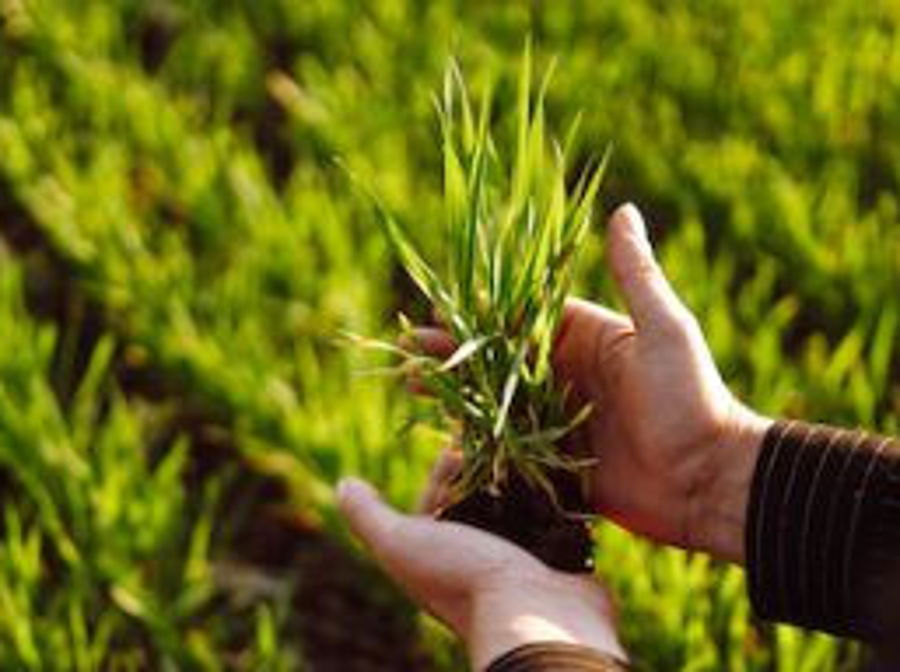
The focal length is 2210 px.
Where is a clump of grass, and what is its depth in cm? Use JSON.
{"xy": [502, 281], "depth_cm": 94.9}
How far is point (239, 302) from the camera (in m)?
1.313
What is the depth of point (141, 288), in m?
1.317
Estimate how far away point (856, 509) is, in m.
0.945
